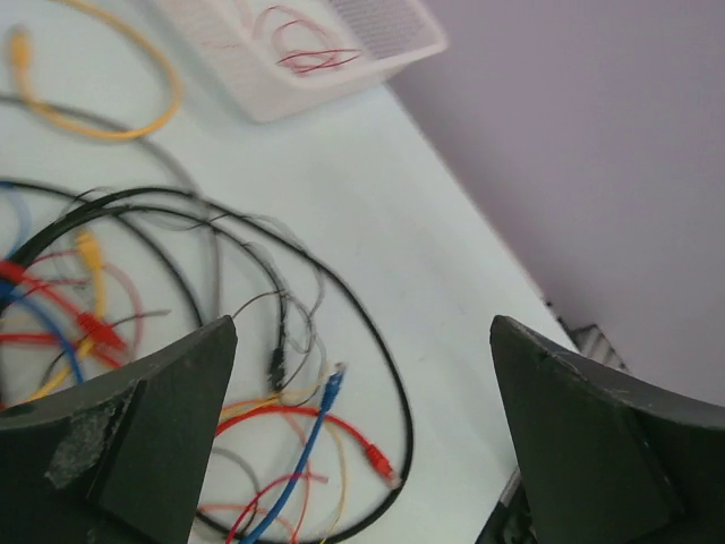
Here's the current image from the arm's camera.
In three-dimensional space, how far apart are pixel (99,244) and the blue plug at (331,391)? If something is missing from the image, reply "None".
22.3 cm
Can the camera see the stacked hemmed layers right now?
no
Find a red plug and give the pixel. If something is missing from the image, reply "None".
(376,459)
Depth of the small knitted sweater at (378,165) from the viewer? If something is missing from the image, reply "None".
None
